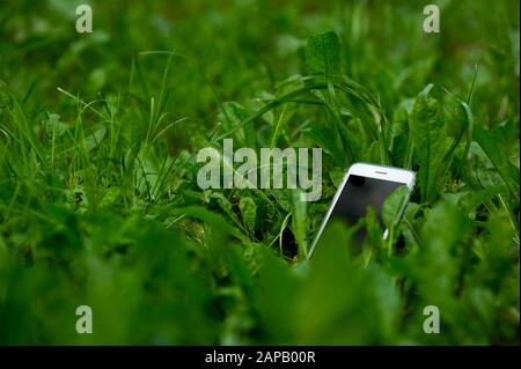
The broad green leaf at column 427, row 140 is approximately 3 centimetres in width.
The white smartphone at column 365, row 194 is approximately 8 centimetres in width.
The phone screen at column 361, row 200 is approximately 7 centimetres in width.
